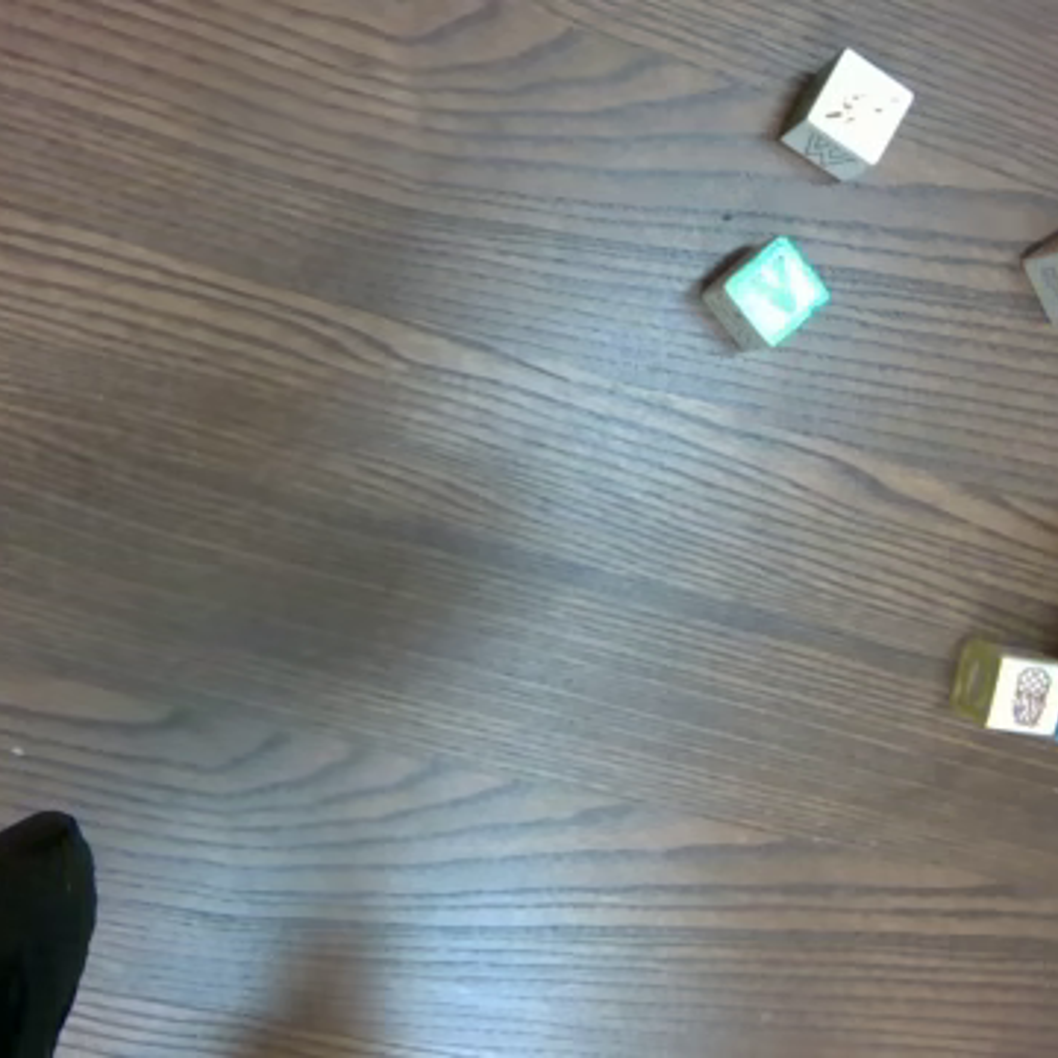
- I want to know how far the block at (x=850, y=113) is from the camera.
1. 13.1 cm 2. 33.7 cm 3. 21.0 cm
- 2
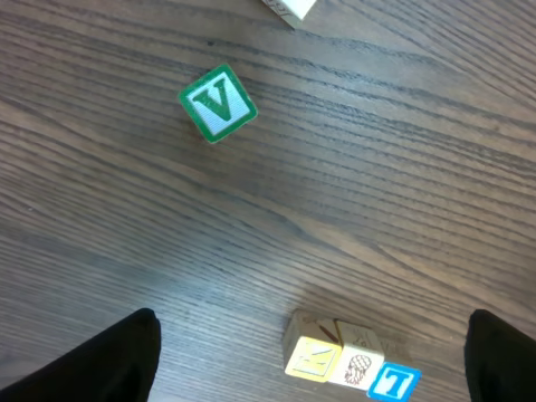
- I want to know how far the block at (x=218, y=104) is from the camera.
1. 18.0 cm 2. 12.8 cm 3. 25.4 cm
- 1
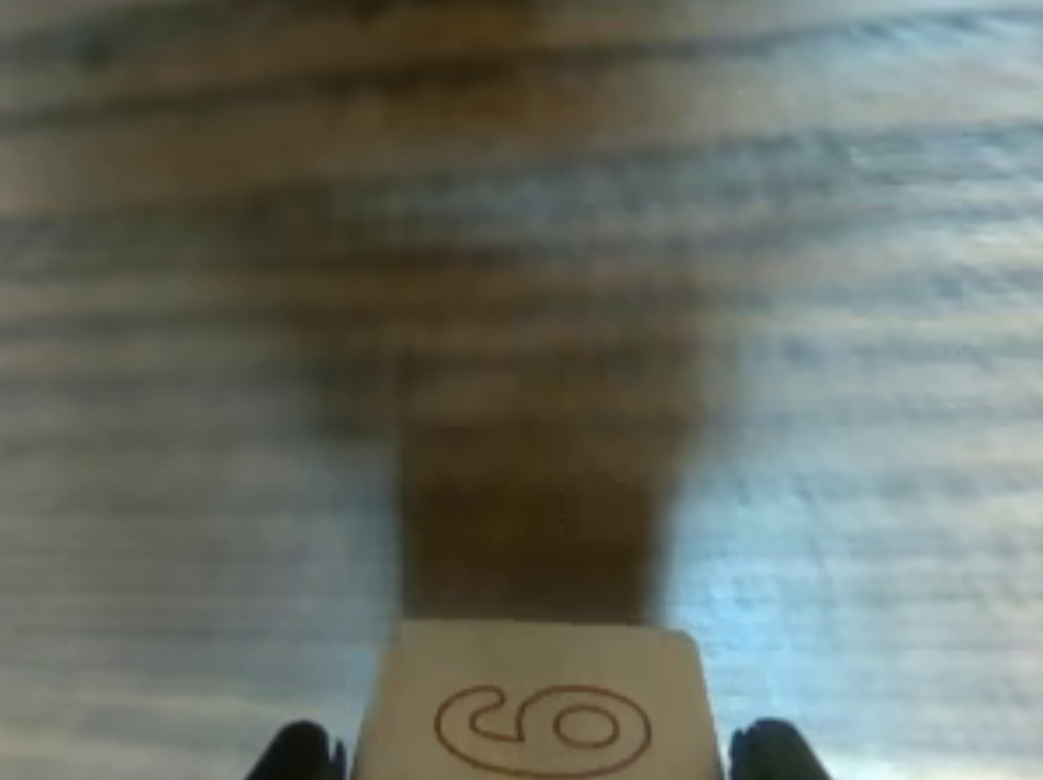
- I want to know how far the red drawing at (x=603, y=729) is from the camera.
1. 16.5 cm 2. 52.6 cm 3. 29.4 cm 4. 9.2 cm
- 4
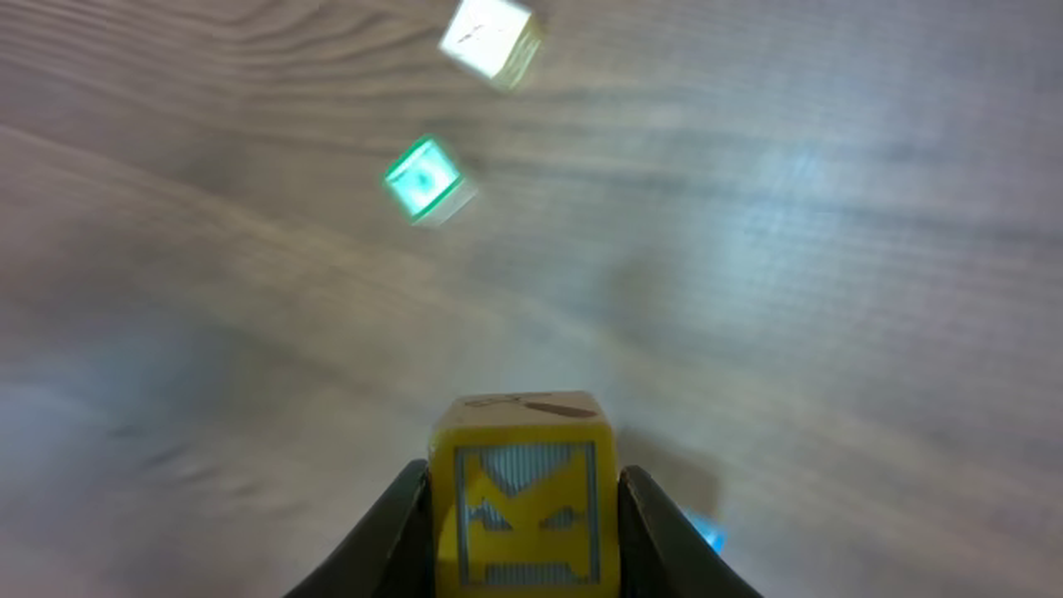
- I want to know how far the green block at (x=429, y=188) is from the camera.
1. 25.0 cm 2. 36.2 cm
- 1
